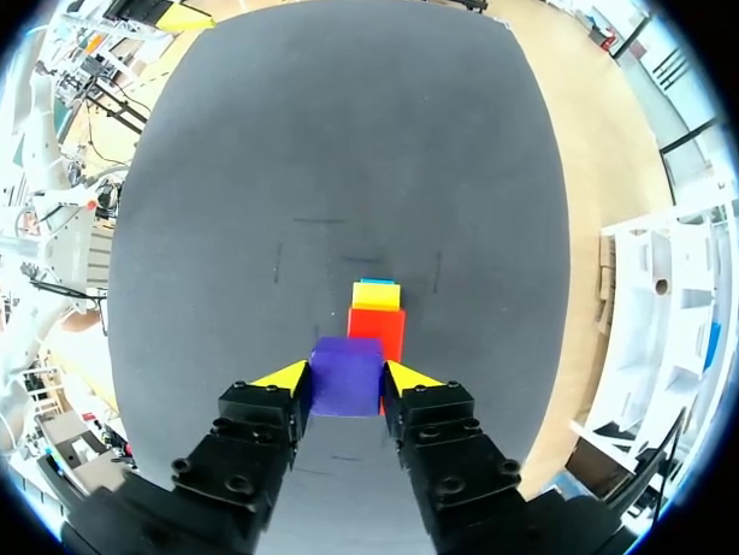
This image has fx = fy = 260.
If I'm looking through this camera, how far away is the surface at <453, 358>? [centimeters] Answer in JSON. Answer: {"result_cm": 24.8}
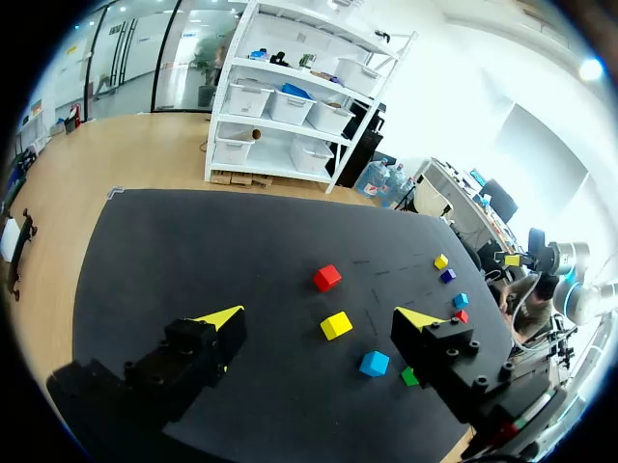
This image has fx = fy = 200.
If I'm looking through this camera, how far away is the surface at <475, 278>? [centimeters] Answer in JSON. Answer: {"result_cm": 60.2}
